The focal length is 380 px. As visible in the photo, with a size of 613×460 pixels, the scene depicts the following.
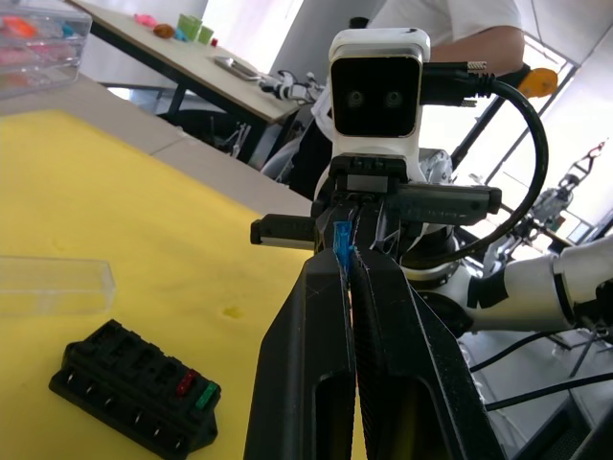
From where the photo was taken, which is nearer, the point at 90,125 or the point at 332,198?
the point at 332,198

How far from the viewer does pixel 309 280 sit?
76 mm

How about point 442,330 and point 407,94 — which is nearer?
point 442,330

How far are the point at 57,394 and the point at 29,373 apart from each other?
2.2 cm

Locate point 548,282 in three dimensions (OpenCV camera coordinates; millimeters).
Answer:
(201, 49, 305)

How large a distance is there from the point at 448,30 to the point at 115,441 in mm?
952

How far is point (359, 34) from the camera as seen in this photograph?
0.572 ft

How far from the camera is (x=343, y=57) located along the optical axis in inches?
6.84

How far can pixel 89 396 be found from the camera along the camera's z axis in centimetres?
21.1

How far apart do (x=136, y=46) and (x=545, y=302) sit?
4.392ft

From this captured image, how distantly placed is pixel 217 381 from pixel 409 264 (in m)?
0.165

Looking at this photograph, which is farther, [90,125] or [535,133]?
[90,125]

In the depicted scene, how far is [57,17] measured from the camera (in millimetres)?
548

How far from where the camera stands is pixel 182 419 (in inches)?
8.25

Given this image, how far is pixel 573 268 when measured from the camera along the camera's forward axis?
0.307m

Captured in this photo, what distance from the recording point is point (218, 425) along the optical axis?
0.247 metres

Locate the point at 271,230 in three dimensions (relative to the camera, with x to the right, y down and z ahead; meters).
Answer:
(-0.020, 0.004, 0.218)
